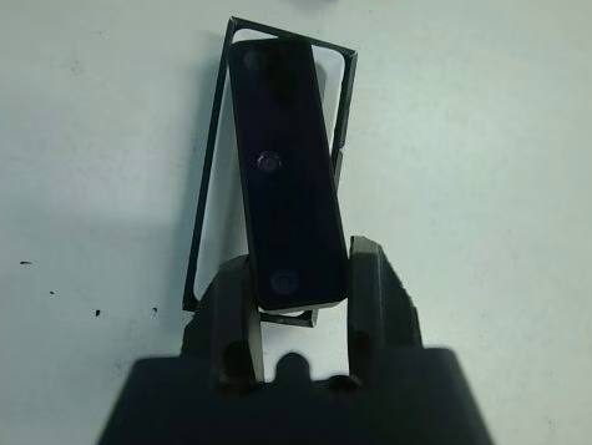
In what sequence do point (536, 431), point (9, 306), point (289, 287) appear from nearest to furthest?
point (289, 287) → point (9, 306) → point (536, 431)

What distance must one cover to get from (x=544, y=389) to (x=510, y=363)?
24 mm

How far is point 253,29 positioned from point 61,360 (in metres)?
0.142

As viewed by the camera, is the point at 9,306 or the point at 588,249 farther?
the point at 588,249

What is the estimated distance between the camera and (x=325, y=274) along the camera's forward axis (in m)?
0.105

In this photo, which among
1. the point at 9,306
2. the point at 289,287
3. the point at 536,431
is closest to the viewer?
the point at 289,287

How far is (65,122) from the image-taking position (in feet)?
0.482

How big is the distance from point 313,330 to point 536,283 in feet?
0.372

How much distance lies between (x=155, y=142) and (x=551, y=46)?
0.636ft

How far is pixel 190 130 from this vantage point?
0.155 metres

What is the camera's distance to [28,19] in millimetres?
149

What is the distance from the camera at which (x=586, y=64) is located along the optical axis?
19.4cm

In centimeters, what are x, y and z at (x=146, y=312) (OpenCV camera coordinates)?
(-5.9, 3.5, 14.4)

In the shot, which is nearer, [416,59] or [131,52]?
[131,52]

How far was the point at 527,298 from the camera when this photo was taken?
0.574ft

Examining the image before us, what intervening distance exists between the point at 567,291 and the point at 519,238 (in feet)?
0.127

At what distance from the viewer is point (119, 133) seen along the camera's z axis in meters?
0.150

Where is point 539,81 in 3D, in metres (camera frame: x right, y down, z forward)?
(0.119, -0.068, 0.188)

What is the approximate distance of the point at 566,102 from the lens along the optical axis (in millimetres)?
189

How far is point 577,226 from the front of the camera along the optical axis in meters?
0.184

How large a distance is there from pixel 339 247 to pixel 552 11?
7.15 inches

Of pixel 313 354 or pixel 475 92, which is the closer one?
pixel 313 354

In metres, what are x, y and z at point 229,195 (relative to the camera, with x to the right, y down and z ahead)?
(-0.024, -0.010, 0.138)
